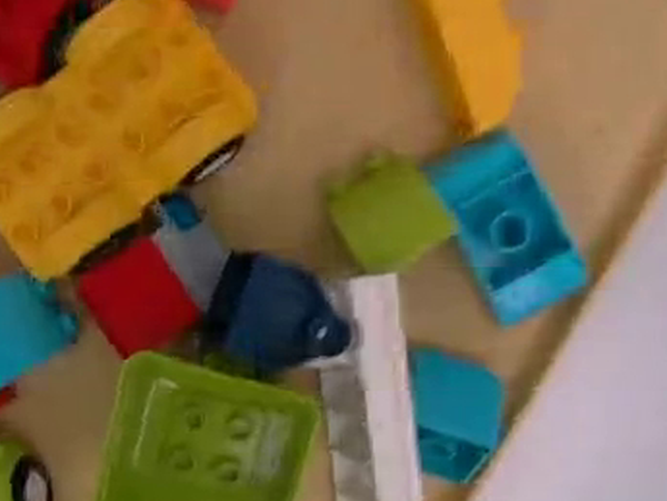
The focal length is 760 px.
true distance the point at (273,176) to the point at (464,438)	111 mm.
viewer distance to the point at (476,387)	258 mm.
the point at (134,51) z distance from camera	244 mm.
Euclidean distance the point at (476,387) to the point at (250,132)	118 mm.
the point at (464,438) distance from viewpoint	248 mm.
